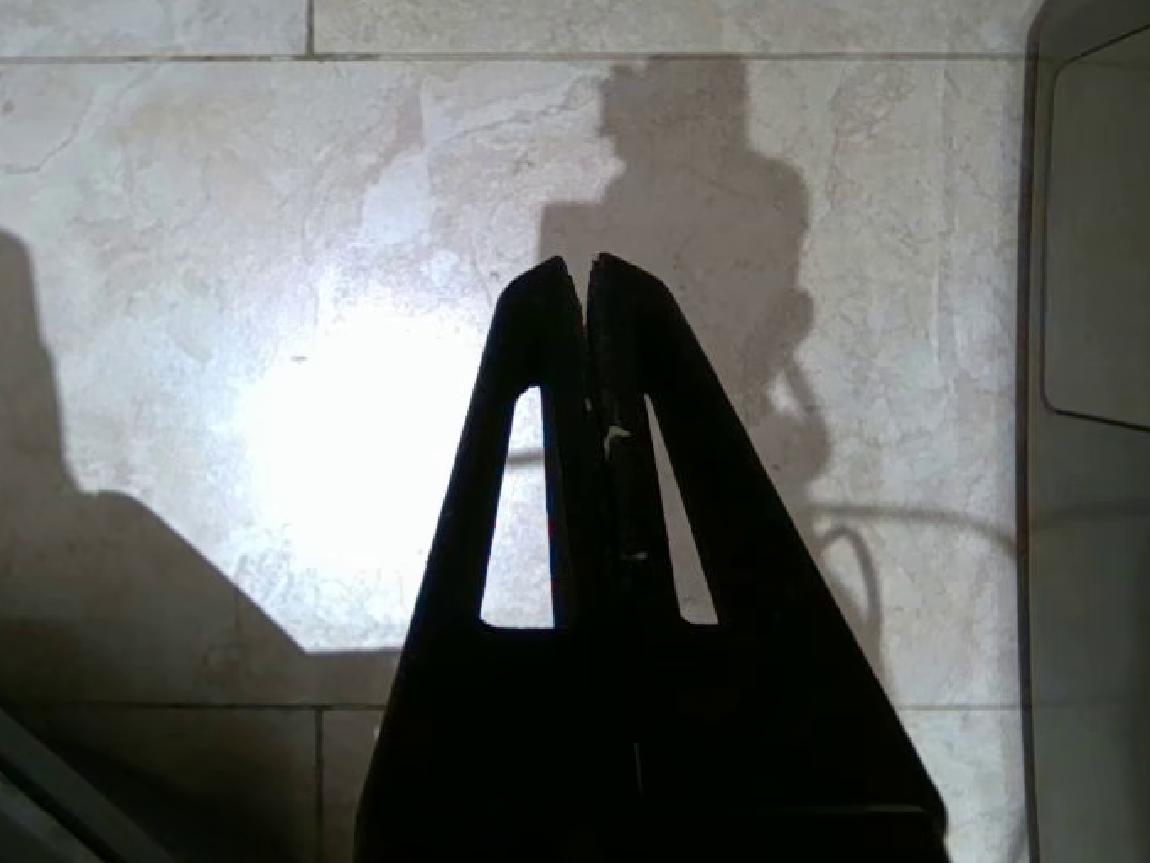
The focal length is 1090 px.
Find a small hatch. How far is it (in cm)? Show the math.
Location: (1118, 225)
Opposite edges: (1108, 421), (1122, 36)
Span in pixels = √((1122 − 1108)² + (421 − 36)²) = 385 px
Actual span ≈ 16.4 cm
Distance = focal length × actual span ÷ span in pixels = 1090 × 16.4 ÷ 385 = 46.4 cm
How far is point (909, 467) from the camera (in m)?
0.557
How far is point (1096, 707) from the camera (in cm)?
48.6
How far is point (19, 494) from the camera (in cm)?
56.0
